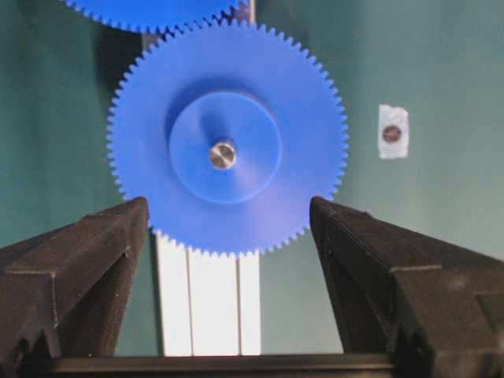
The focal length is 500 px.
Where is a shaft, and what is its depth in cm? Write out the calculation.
Location: (223, 154)
Endpoints: (219, 141), (226, 168)
Size in pixels = √((226 - 219)² + (168 - 141)²) = 28 px
True size ≈ 1.3 cm
Depth = focal length · true size / size in pixels = 500 · 1.3 / 28 = 23.2 cm
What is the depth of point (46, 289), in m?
0.096
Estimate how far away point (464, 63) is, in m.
0.291
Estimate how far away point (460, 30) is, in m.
0.287
